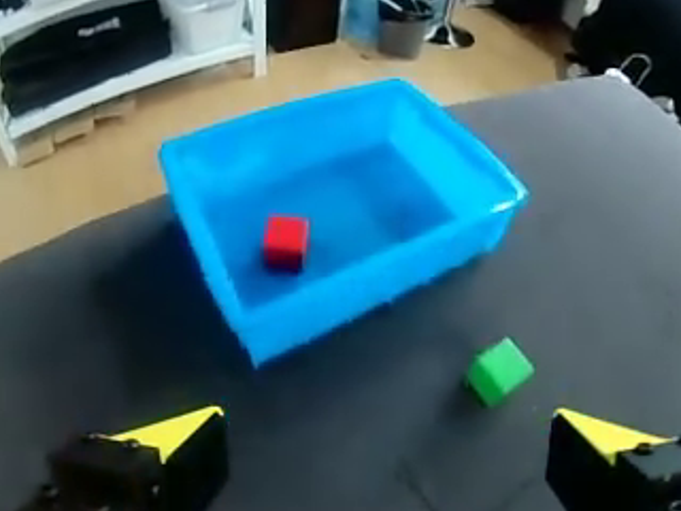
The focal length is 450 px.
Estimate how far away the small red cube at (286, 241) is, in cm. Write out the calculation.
Real size ≈ 3.8 cm
Edges: (282, 268), (290, 216)
Size in the image = √((290 - 282)² + (268 - 216)²) = 53 px
Depth = focal length · real size / size in the image = 450 · 3.8 / 53 = 32.3 cm
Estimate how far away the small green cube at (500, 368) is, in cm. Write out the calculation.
Real size ≈ 4.1 cm
Edges: (474, 391), (521, 351)
Size in the image = √((521 - 474)² + (391 - 351)²) = 62 px
Depth = focal length · real size / size in the image = 450 · 4.1 / 62 = 29.8 cm
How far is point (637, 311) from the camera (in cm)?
35.7
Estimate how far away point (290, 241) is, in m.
0.304
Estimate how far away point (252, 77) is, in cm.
170.8
